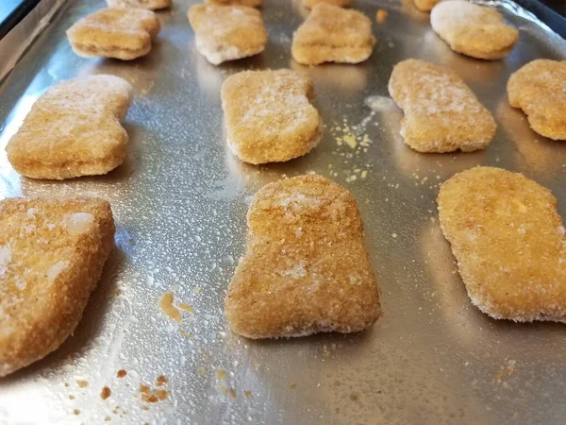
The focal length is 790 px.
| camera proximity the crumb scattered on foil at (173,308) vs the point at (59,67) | the crumb scattered on foil at (173,308) |
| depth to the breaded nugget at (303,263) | 20.4 cm |
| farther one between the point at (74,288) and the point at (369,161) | the point at (369,161) |
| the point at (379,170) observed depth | 24.7 cm |
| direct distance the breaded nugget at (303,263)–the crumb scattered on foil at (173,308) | 3.7 cm |
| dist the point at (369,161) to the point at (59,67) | 11.9 cm |
